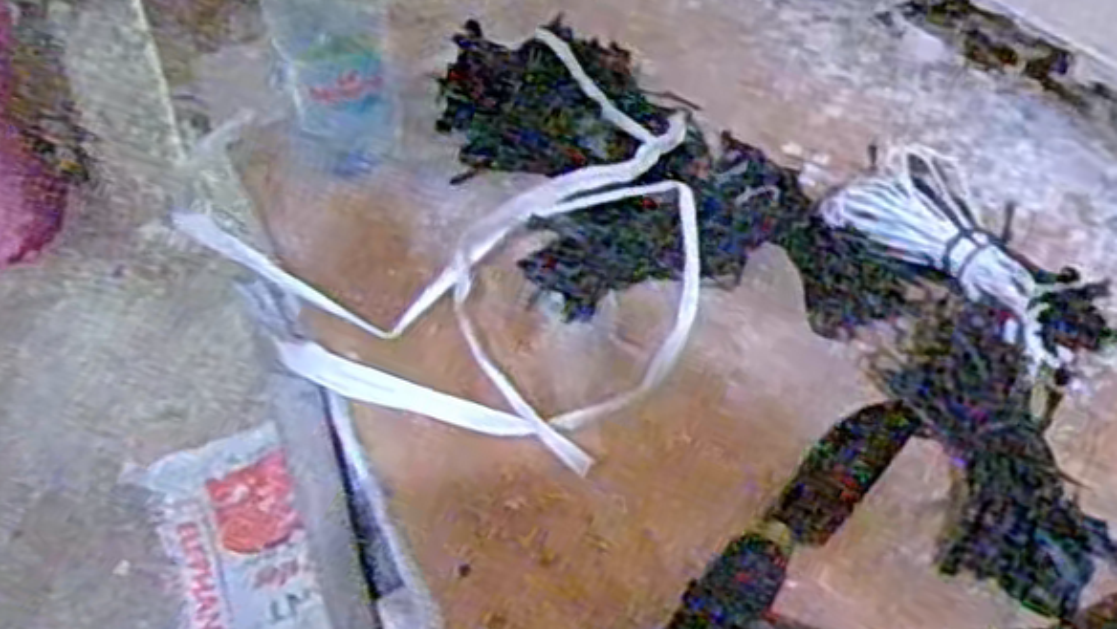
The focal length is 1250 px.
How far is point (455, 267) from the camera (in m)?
0.635
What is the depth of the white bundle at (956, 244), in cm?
59.9
